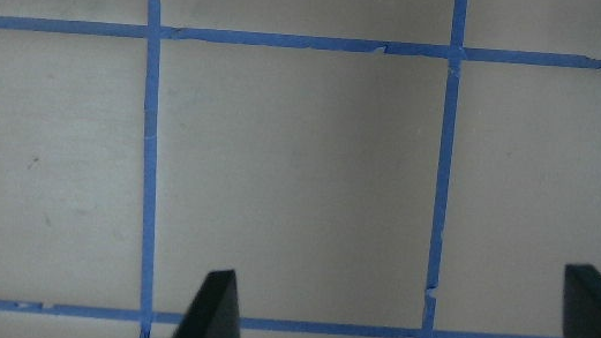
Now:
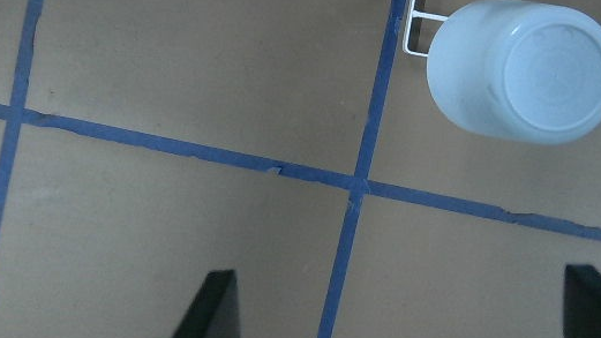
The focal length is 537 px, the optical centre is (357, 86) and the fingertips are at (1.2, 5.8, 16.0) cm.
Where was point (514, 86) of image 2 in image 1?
out of view
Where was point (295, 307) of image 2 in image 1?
[414, 167]
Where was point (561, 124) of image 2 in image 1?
out of view
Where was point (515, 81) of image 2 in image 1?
out of view
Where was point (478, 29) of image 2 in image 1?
out of view
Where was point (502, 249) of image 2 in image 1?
[591, 93]
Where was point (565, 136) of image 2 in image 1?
out of view
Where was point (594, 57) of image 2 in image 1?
out of view
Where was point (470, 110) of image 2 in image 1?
out of view
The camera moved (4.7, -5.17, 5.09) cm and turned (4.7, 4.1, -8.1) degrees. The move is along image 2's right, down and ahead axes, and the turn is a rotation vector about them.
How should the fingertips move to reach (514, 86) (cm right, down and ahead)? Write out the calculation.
In image 1: out of view, so can't triangulate
Depth by eye ≈ 21.7 cm
Right of the camera = (x − centre x) × depth ÷ focal length = (514 − 357) × 21.7 ÷ 537 = 6.3 cm
Down from the camera = (y − centre y) × depth ÷ focal length = (86 − 86) × 21.7 ÷ 537 = 0.0 cm
From the fingertips = (right, down, depth) − fingertips = (6.3, 0.0, 21.7) − (1.2, 5.8, 16.0) = (5.1, -5.8, 5.7) cm
If I closed now, would that point be between the fingertips? no
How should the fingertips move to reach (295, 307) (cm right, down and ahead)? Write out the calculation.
In image 1: (414, 167)
Lens distortion: small
Corrected for the turn = (414, 167) rotated by (-4.7, -4.1, 8.1) degrees = (361, 217)
Shift in y = 217 − 307 = -90 px
Pixels from centre = 217 − 86 = 131 px
Depth = (focal length × move down − pixels from centre × move ahead) ÷ shift = (537 × (-5.17) − 131 × 5.09) ÷ (-90) = (-2776.29 − 666.79) ÷ (-90) = -3443.08 ÷ (-90) = 38.3 cm
Right of the camera = (x − centre x) × depth ÷ focal length = (295 − 357) × 38.3 ÷ 537 = -4.4 cm
Down from the camera = (y − centre y) × depth ÷ focal length = (307 − 86) × 38.3 ÷ 537 = 15.8 cm
From the fingertips = (right, down, depth) − fingertips = (-4.4, 15.8, 38.3) − (1.2, 5.8, 16.0) = (-5.6, 10.0, 22.3) cm
If I closed now, would that point be between the fingertips? no
